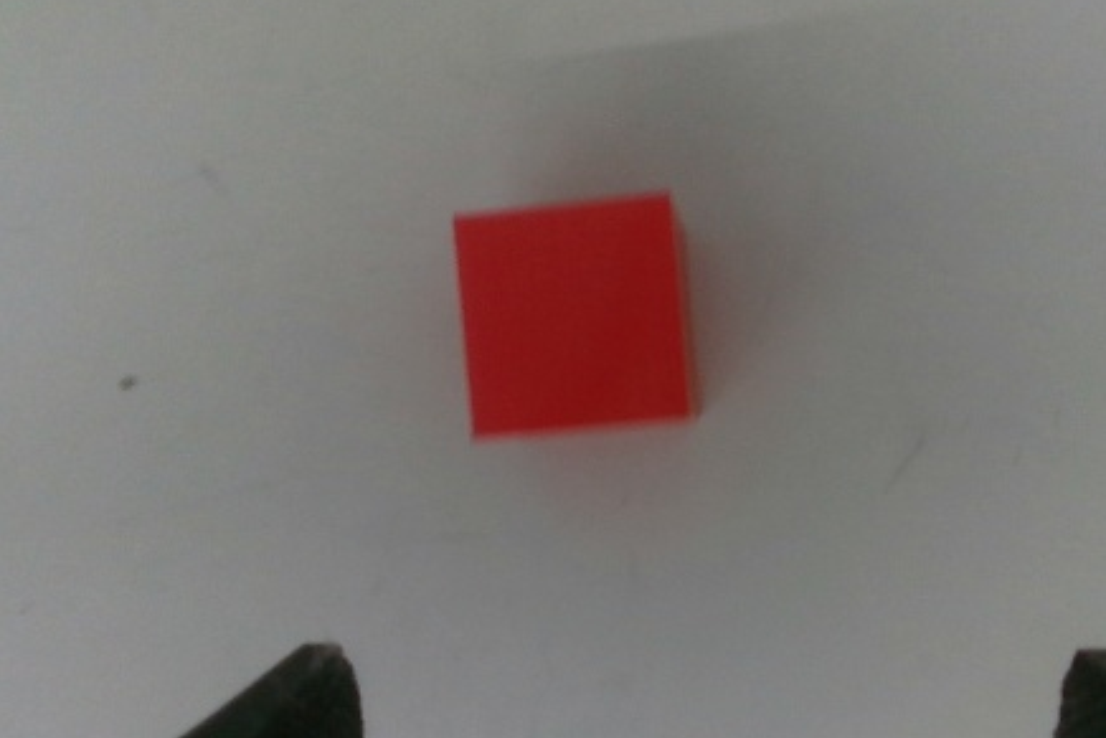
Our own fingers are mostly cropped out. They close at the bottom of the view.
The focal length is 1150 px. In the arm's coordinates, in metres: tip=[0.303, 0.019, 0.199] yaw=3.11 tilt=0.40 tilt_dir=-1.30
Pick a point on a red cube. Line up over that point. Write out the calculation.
Red cube: at (572, 315)
Going straight down, the gripper lands at: (760, 565)
Error right in the image ≈ -0.037 m
Error up in the image ≈ 0.057 m
Image right, in the arm's axes = (cos(yaw), sin(yaw)) = (cos(3.11), sin(3.11)) = (-1.000, 0.032)
Image up, in the arm's axes = (-sin(yaw), cos(yaw)) = (-0.032, -1.000)
Move = error right · image right + error up · image up = -0.037 · (-1.000, 0.032) + 0.057 · (-0.032, -1.000) = (0.035, -0.058) m
Target = tip + move = (0.303, 0.019) + (0.035, -0.058) = (0.338, -0.039) m
Distance to move = √(0.035² + (-0.058)²) = 0.068 m
Lined up before the move (within 0.02 m)? 0.068 ≥ 0.02, so no
